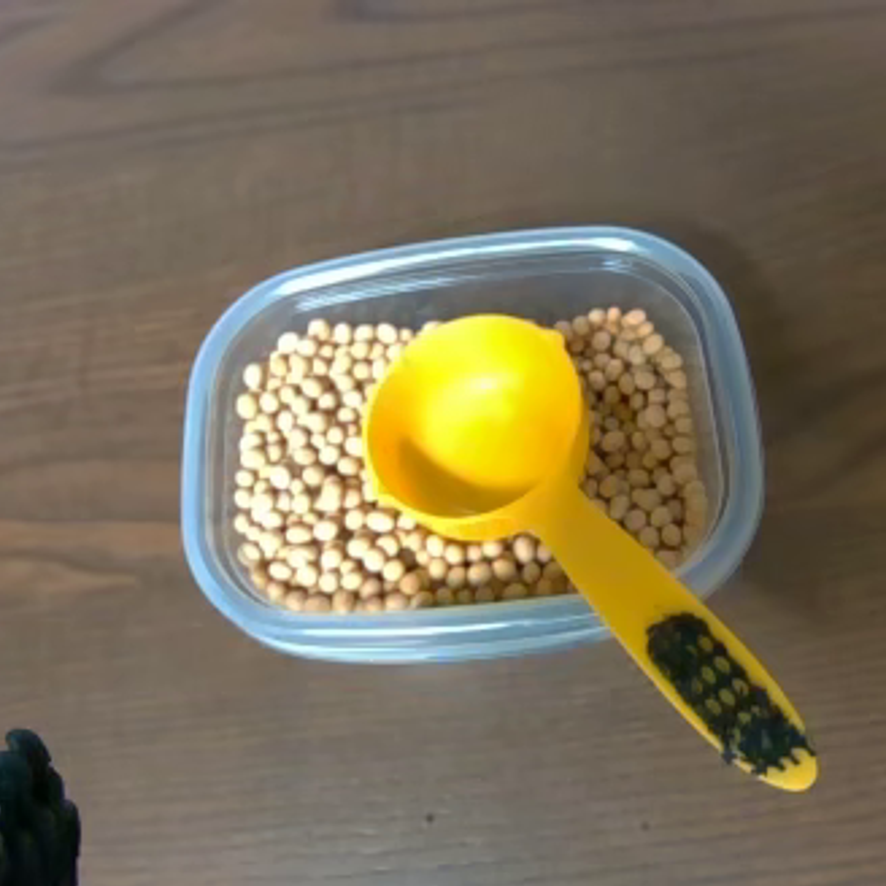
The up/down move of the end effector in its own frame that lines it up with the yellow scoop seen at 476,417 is 23 mm down.
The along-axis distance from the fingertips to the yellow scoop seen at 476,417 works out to 181 mm.
